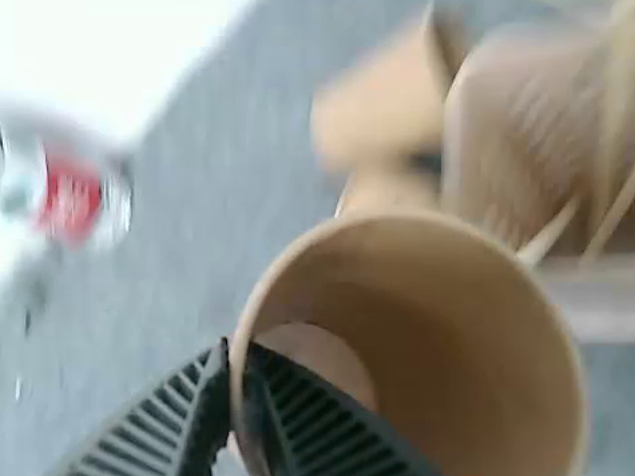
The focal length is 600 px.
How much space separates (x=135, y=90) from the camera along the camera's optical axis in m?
0.550

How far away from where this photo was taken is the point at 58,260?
0.630 metres

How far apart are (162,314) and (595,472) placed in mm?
352

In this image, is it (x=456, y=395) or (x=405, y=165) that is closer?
(x=456, y=395)

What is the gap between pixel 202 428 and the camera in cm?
10.1

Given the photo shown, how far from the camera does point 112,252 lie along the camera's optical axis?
1.902 ft

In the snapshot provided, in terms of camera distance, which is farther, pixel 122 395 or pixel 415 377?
pixel 122 395

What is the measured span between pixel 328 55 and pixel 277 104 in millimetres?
57

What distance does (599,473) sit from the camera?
29.1 cm

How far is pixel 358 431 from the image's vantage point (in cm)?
10.1

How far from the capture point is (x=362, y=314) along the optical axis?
187mm

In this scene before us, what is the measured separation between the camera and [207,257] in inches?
19.60

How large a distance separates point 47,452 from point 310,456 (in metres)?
0.570

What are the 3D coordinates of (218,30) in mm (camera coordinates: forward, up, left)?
(530, 181, 86)

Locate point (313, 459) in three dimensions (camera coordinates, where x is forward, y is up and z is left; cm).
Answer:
(9.5, -3.5, 0.1)

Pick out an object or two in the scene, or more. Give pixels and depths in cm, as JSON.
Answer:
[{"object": "paper cup", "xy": [452, 342], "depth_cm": 17.1}]

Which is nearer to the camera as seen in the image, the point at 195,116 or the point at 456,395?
the point at 456,395

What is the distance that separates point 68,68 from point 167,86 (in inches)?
3.43
